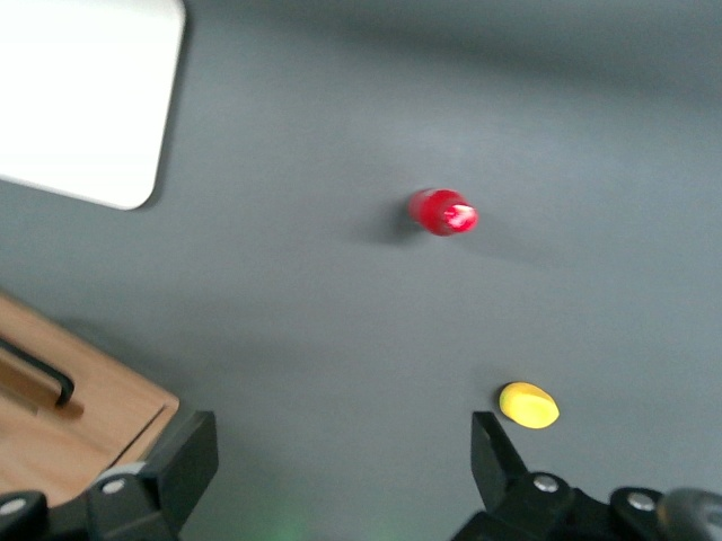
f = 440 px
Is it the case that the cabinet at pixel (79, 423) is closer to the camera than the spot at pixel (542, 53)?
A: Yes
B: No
A: Yes
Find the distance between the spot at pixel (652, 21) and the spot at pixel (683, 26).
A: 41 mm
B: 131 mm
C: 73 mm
A: 41 mm
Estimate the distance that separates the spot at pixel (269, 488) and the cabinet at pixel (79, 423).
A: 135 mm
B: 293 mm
B: 293 mm
